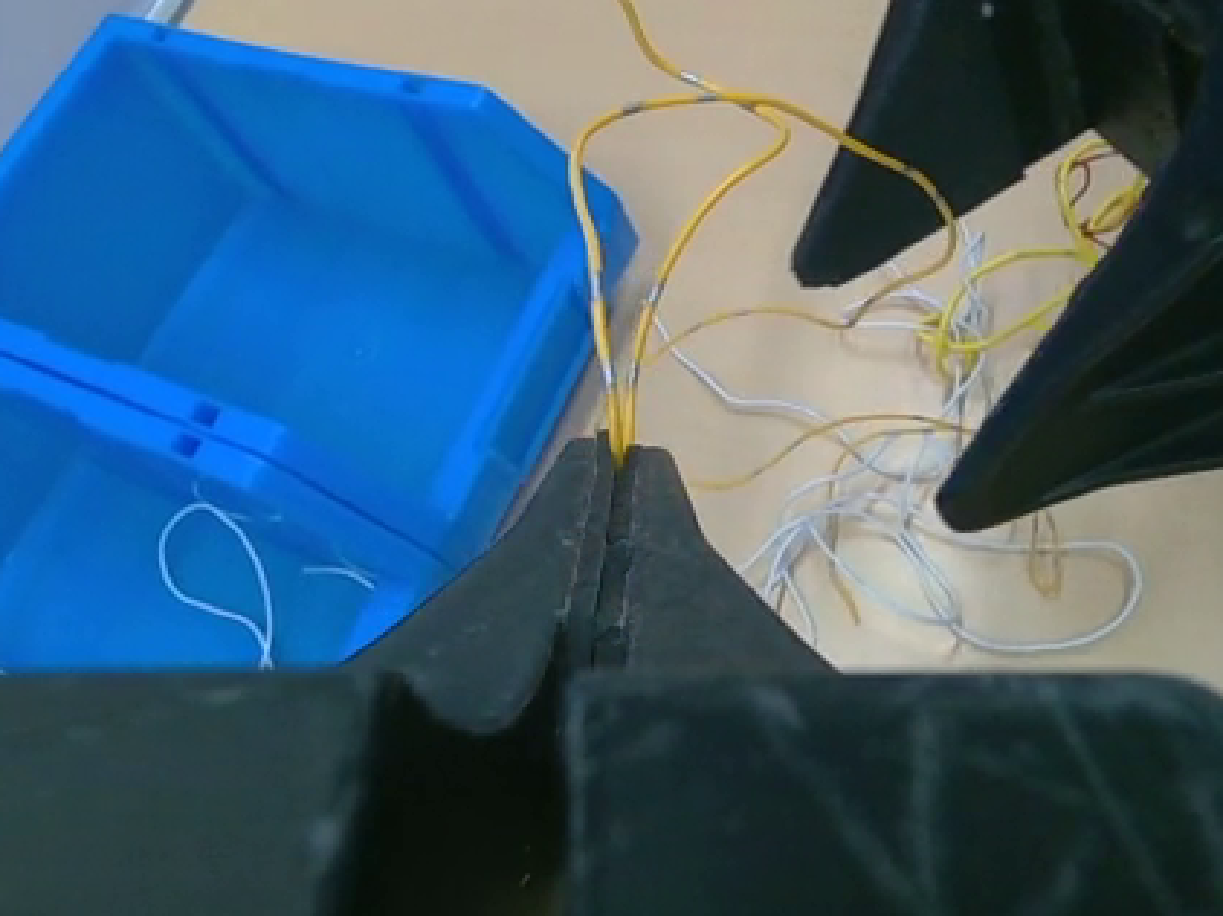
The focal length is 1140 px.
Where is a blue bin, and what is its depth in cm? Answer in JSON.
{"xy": [305, 259], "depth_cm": 53.6}
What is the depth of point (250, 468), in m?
0.349
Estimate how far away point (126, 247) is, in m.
0.509
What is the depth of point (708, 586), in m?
0.095
